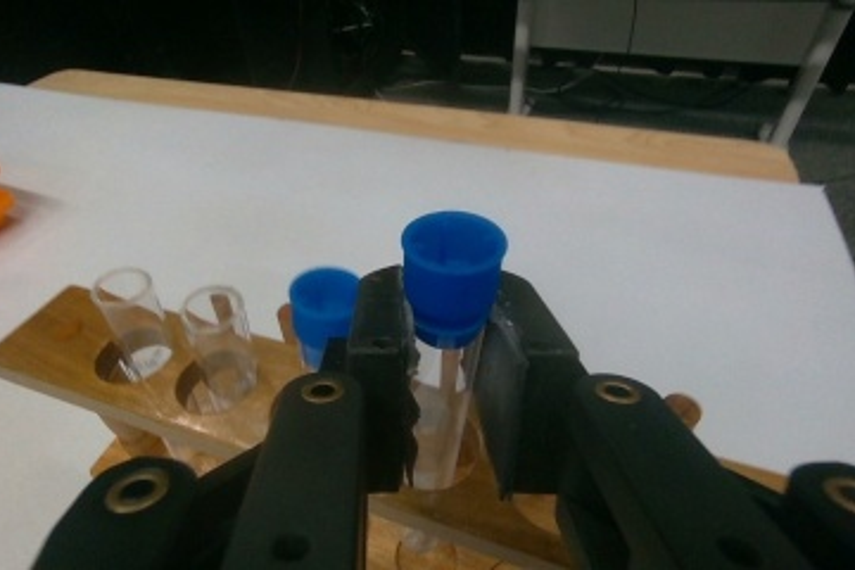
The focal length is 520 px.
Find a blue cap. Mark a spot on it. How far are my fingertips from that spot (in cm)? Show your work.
Where the fingertips would meet: at (429, 314), depth ≈ 11.2 cm
Blue cap: at (454, 243), depth ≈ 8.1 cm
Ahead = object depth - fingertip depth = 8.1 - 11.2 = -3.1 cm
Right of the fingertips ≈ 0.2 cm
Down from the fingertips ≈ -1.3 cm
Straight-line distance = √(ahead² + right² + down²) = √((-3.1)² + 0.2² + (-1.3)²) = 3.4 cm
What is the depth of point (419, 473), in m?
0.092
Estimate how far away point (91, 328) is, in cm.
15.8
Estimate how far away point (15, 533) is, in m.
0.200
